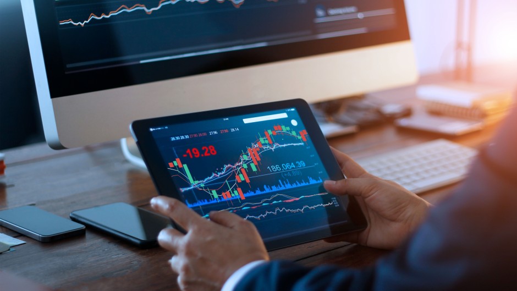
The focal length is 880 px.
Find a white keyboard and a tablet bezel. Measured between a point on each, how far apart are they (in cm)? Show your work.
White keyboard: at (423, 164), depth ≈ 143.1 cm
Tablet bezel: at (242, 110), depth ≈ 119.7 cm
Gap in the image plane ≈ 30.1 cm
Depth gap = 143.1 − 119.7 = 23.4 cm
Distance = √(gap in the image plane² + depth gap²) = √(30.1² + 23.4²) = 38.1 cm
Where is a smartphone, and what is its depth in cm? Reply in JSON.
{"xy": [125, 222], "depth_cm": 123.1}
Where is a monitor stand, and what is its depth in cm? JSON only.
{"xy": [132, 152], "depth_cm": 155.1}
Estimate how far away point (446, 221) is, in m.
0.883
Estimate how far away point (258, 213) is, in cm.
112.1
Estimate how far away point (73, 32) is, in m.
1.298
